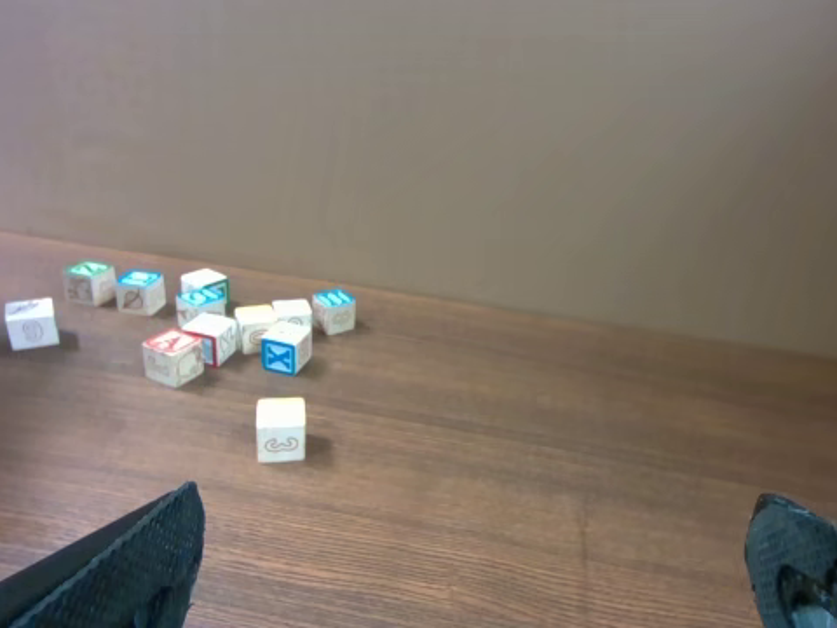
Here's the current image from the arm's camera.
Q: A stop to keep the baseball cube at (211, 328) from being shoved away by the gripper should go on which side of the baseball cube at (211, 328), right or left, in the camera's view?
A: Left.
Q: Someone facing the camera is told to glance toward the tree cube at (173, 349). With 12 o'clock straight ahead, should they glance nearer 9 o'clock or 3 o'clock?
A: 3 o'clock.
